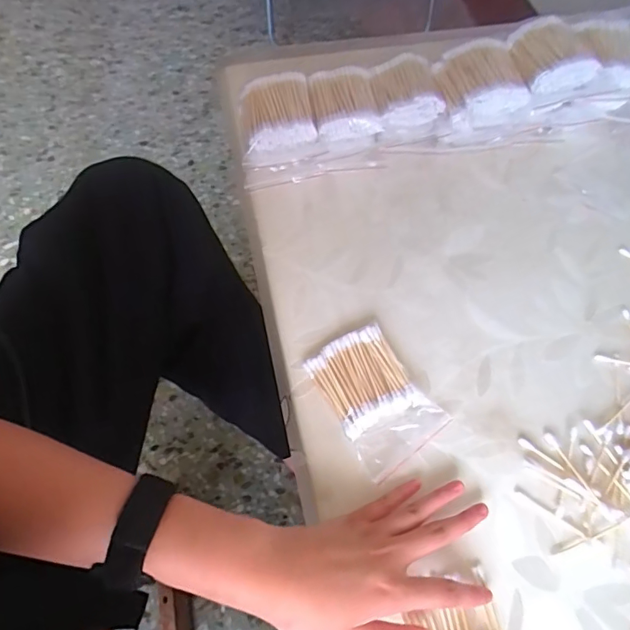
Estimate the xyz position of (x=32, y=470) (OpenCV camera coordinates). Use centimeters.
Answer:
(-15.8, 8.7, 27.6)

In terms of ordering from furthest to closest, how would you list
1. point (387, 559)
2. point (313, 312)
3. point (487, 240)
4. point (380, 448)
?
1. point (487, 240)
2. point (313, 312)
3. point (380, 448)
4. point (387, 559)

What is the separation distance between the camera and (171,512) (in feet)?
0.94

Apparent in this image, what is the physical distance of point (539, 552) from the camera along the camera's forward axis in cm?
34.9

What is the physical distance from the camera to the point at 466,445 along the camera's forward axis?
1.249 ft

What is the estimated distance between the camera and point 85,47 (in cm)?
119.5

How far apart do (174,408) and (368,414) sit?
19.33 inches

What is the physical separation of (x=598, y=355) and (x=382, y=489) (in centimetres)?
21.9

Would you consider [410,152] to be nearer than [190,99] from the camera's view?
Yes

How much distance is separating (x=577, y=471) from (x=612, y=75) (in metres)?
0.36

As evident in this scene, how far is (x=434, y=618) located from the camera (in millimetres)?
327

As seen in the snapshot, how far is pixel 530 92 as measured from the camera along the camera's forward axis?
0.46 meters

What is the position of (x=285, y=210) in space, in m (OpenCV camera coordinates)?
(-0.027, -0.096, 0.453)

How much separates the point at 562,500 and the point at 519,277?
0.19 metres

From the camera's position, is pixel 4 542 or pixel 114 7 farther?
pixel 114 7

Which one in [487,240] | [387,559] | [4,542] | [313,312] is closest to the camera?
[4,542]

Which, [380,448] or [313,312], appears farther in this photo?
[313,312]

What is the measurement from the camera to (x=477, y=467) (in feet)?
1.22

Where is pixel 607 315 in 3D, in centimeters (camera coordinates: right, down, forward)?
(25.8, 0.1, 43.5)

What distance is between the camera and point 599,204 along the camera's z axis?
0.48 m

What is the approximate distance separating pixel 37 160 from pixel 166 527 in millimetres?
993

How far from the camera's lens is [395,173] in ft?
1.62

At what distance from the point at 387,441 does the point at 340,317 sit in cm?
11.0
